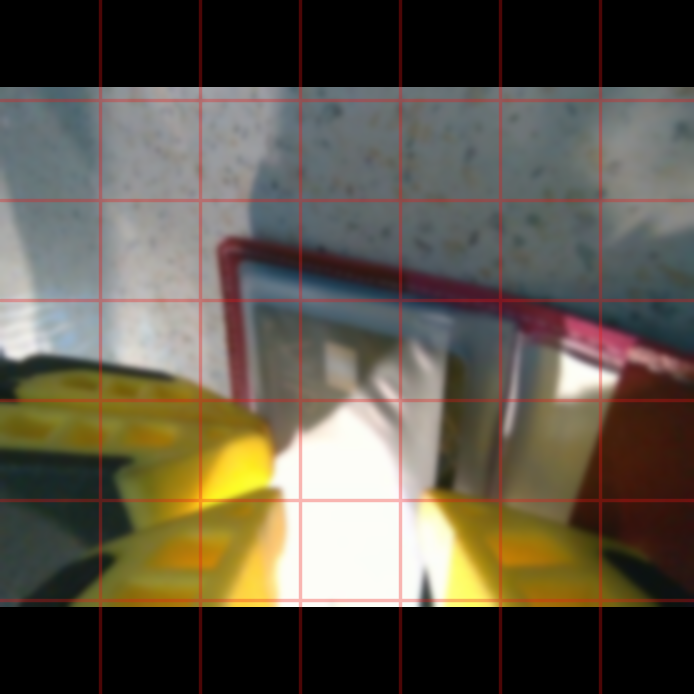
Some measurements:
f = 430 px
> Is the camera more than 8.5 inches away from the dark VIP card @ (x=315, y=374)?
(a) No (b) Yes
(a)
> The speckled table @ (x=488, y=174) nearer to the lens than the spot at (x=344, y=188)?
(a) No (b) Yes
(b)
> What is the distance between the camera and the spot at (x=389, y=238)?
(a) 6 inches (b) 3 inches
(b)
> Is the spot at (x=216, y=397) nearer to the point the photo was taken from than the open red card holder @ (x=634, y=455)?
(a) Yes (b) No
(b)
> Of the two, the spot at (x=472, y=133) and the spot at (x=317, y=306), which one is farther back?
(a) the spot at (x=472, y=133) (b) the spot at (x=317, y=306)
(b)
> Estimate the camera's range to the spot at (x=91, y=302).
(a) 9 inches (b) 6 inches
(a)
